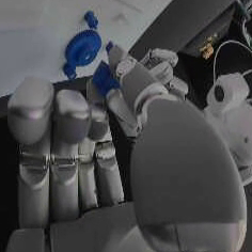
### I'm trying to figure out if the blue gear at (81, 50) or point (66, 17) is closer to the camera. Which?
point (66, 17)

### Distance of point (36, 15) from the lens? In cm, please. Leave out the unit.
11.4

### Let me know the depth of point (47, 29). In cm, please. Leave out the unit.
13.8

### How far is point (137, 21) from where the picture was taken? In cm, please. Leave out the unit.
23.7

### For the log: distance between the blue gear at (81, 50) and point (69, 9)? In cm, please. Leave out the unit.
6.1

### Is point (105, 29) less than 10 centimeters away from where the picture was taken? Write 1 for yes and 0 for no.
0

